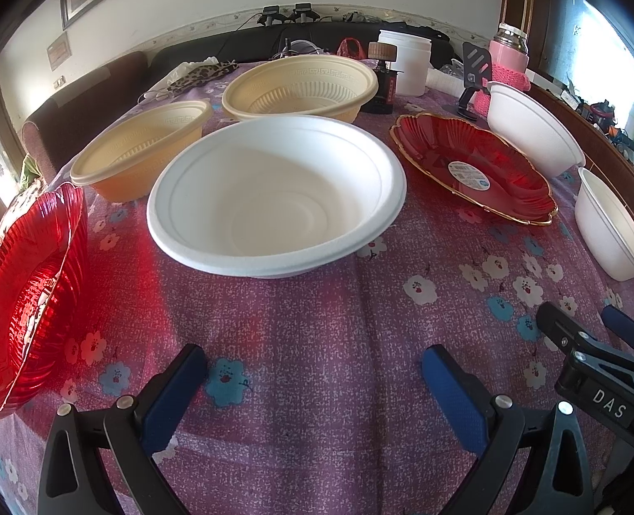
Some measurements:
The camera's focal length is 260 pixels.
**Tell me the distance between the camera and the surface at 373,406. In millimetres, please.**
approximately 93 mm

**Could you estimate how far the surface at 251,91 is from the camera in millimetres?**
approximately 223 mm

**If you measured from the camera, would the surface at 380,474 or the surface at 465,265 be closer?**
the surface at 380,474

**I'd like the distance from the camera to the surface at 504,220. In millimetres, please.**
approximately 162 mm

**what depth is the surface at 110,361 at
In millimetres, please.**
approximately 98 mm

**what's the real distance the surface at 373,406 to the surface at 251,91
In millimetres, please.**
approximately 288 mm

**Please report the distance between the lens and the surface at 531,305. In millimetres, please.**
approximately 119 mm

